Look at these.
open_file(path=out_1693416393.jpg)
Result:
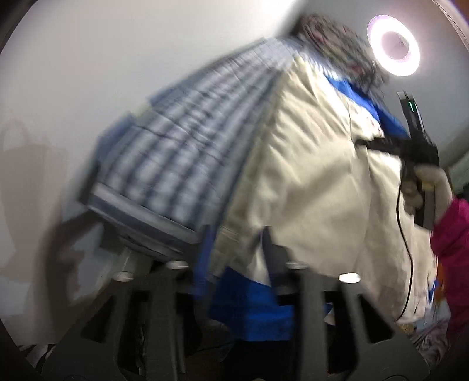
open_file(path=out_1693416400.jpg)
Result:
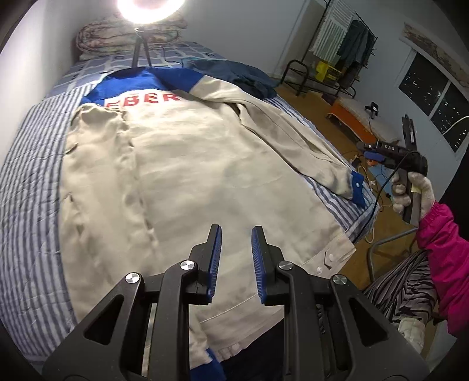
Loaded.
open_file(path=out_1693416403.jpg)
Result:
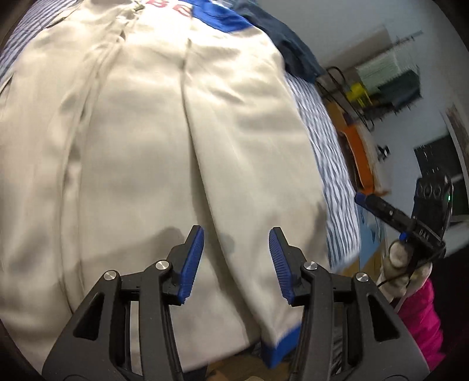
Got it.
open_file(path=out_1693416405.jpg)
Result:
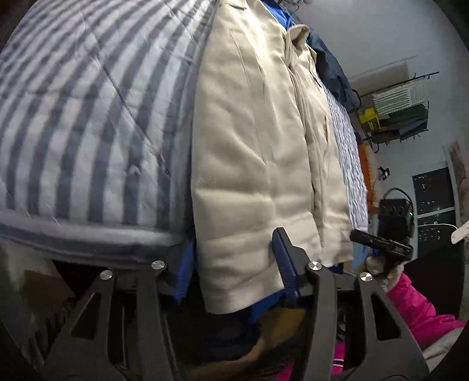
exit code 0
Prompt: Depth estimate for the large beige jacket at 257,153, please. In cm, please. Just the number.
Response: 15.1

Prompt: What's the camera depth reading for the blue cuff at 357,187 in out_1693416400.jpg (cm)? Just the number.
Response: 38.0

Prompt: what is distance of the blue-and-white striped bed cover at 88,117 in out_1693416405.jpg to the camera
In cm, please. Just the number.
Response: 8.9

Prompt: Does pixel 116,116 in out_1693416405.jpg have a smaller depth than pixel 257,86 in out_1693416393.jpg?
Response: yes

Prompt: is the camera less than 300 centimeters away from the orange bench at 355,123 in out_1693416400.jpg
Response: yes

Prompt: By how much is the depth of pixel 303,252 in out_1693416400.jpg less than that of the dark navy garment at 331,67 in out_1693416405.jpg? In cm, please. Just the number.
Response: 23.1

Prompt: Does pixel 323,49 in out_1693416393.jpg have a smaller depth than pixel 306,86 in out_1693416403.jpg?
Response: no

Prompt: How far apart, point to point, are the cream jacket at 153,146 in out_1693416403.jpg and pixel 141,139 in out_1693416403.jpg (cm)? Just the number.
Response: 1.1

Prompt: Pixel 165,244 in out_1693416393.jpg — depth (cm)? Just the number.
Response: 13.2

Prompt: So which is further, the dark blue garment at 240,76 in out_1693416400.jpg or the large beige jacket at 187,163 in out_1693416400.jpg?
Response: dark blue garment

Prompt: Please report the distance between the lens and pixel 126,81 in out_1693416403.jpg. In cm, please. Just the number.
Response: 13.0

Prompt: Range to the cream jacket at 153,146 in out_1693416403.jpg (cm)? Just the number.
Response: 13.7

